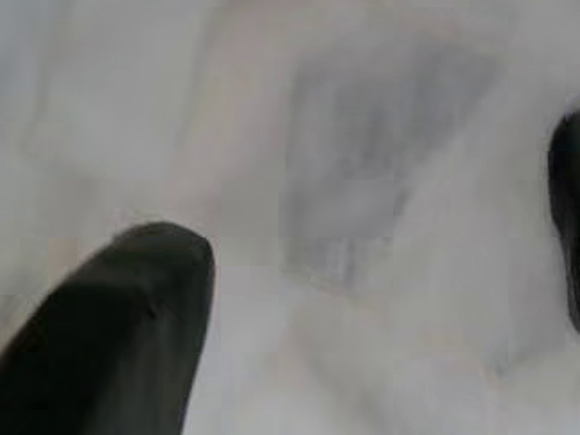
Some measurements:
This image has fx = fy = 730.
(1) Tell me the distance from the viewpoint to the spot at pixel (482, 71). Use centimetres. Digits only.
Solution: 58.9
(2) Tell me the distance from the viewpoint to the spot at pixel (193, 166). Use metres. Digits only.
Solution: 0.683
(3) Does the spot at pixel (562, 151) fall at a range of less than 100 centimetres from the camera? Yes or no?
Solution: Yes.
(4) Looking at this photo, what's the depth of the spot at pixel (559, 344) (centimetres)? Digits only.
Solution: 59.1
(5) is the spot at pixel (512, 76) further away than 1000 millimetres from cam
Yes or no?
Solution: No.
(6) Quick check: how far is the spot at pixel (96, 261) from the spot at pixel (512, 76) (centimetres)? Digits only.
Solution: 54.6
